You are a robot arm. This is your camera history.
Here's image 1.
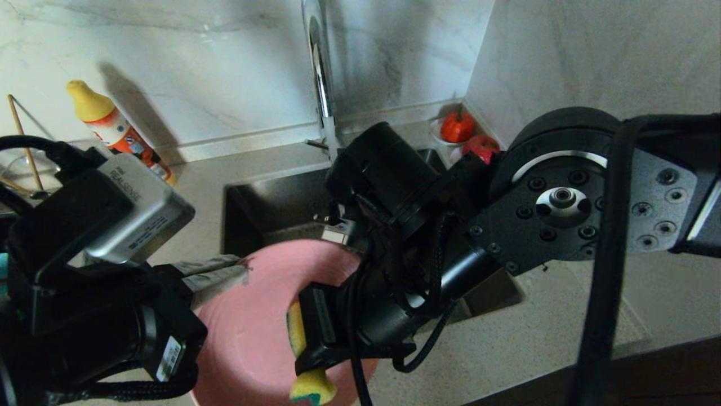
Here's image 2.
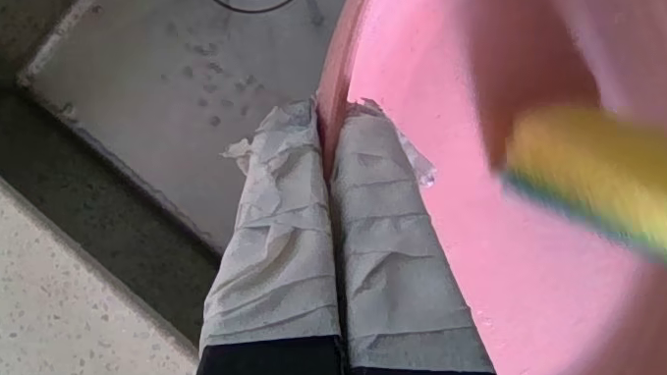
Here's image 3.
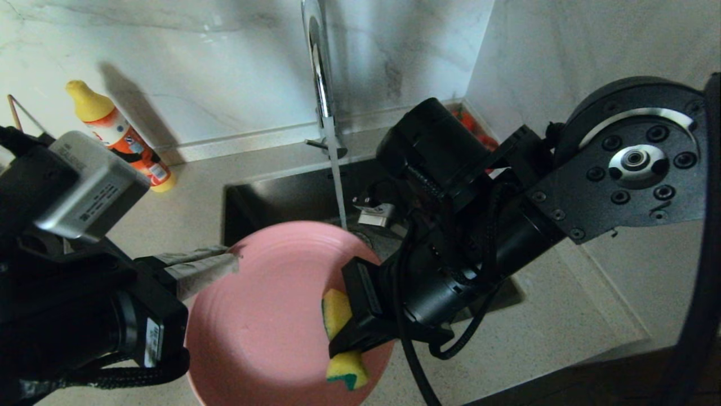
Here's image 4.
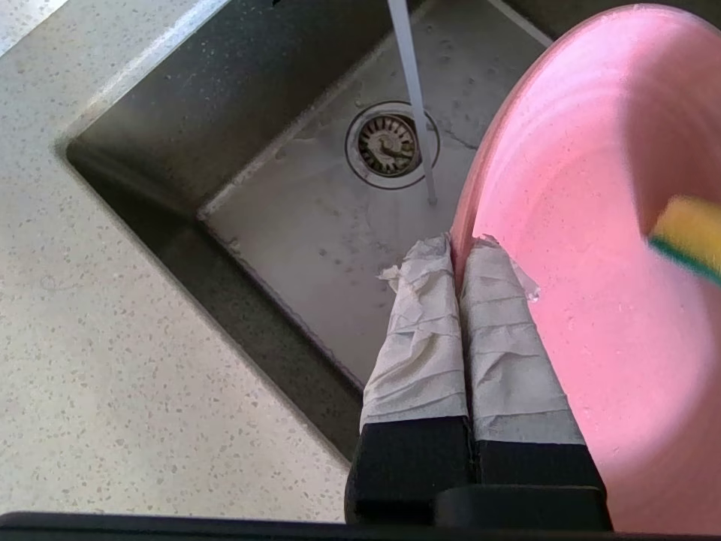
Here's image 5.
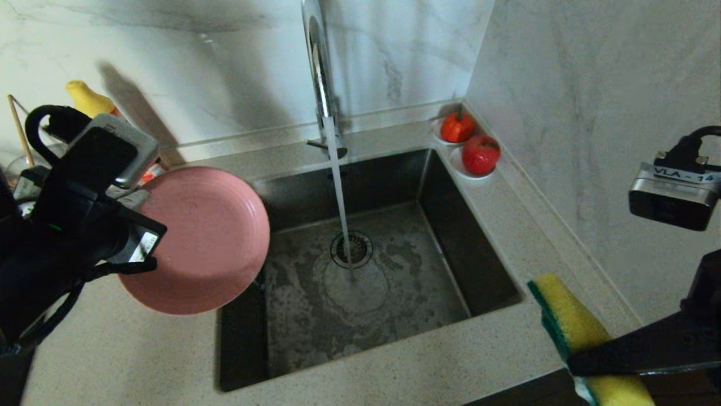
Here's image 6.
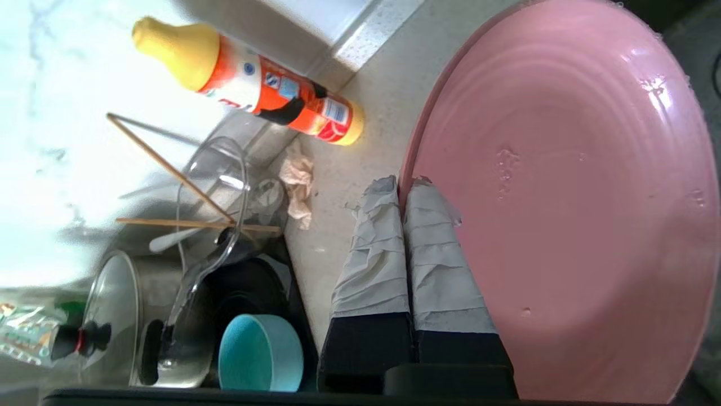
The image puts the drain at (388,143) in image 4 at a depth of 66.1 cm.
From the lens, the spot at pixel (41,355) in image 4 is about 38.5 cm away.
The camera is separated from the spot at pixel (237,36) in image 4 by 48.5 cm.
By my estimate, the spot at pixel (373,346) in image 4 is 59.3 cm from the camera.
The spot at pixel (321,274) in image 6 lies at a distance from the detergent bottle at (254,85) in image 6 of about 23.4 cm.
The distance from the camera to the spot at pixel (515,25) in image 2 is 19.1 cm.
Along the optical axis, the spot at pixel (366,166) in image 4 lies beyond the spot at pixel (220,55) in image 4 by 17.0 cm.
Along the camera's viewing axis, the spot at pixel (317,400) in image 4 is 42.8 cm out.
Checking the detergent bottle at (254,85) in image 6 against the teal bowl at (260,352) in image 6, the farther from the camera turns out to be the teal bowl.
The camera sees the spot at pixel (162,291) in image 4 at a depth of 38.3 cm.
